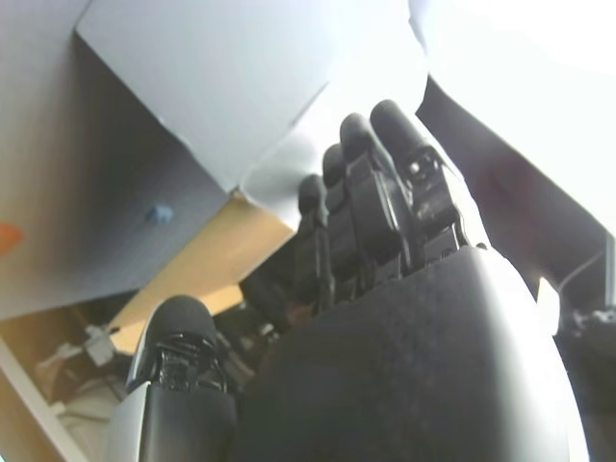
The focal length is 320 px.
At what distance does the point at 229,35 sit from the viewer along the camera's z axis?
0.178 metres

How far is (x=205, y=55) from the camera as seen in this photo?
0.181 metres

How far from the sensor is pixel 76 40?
21.5cm

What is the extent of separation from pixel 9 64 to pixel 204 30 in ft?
0.446

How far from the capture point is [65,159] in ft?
0.908

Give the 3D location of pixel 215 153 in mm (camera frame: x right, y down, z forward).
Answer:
(-65, -53, 180)

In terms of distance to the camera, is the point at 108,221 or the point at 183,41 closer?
the point at 183,41

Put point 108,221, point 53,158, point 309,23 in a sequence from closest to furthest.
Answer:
point 309,23 < point 53,158 < point 108,221

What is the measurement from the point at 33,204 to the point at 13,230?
33mm

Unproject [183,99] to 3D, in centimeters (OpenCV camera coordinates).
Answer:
(-8.6, -8.6, 18.5)

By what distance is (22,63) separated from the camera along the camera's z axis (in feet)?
0.660

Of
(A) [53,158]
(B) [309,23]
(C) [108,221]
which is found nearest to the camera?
(B) [309,23]

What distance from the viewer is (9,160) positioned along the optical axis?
24.0 cm

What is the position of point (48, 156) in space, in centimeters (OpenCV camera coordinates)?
(-23.7, -7.6, 26.2)

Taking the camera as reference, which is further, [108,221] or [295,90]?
[108,221]

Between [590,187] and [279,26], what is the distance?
44.4 cm

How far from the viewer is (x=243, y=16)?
17.5cm

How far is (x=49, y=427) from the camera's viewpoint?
503 mm

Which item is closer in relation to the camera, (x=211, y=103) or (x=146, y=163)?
(x=211, y=103)

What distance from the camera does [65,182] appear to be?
293 millimetres

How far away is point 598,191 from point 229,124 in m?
0.468

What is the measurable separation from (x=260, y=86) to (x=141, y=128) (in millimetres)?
205

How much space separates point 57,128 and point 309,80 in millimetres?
226
